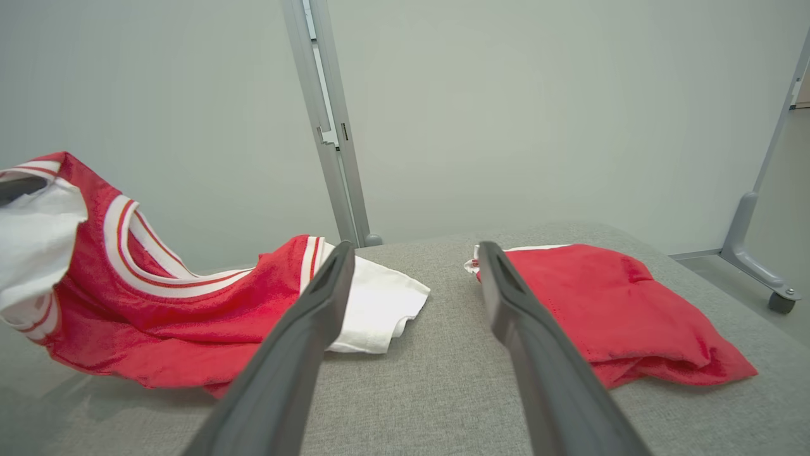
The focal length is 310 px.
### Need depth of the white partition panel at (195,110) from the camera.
61.5 cm.

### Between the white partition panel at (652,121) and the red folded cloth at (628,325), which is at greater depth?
The white partition panel.

